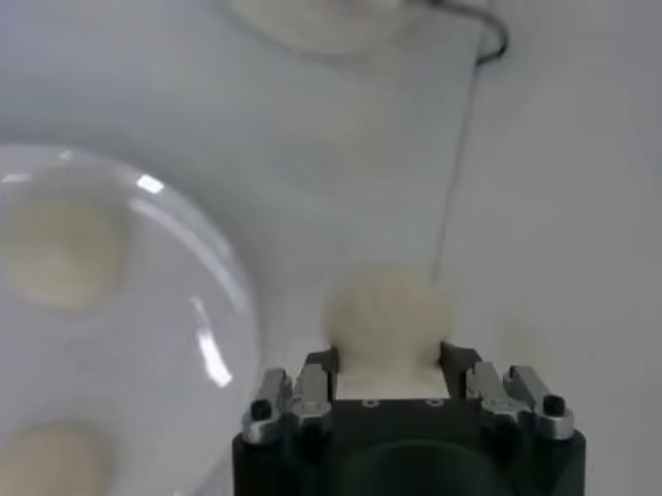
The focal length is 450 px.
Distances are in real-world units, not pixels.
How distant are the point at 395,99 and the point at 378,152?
0.227 ft

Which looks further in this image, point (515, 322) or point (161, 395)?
point (515, 322)

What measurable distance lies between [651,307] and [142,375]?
0.750 metres

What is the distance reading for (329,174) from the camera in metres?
0.472

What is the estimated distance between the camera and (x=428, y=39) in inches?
20.93

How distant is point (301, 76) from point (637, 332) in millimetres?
646

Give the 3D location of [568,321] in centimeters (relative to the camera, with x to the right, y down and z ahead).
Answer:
(34.9, 10.8, 62.0)

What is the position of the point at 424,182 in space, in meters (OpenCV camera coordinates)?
(0.112, -0.078, 0.524)

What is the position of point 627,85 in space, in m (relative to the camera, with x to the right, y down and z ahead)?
(0.490, -0.269, 0.691)

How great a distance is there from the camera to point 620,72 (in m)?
0.684

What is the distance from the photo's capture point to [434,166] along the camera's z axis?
532 mm

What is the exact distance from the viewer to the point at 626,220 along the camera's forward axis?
2.208 feet

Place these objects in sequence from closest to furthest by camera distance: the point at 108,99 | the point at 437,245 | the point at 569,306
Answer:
the point at 108,99
the point at 437,245
the point at 569,306

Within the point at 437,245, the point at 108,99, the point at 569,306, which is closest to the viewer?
the point at 108,99

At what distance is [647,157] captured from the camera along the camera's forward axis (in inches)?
27.62

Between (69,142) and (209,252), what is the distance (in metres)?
0.138

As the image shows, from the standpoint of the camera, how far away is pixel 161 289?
0.392 metres

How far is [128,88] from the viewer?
1.289 ft

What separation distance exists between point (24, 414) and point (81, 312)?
8.4 centimetres

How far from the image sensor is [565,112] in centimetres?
63.0

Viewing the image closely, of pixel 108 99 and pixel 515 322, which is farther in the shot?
pixel 515 322

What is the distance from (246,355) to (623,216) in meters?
0.624

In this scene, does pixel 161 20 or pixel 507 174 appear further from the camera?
pixel 507 174
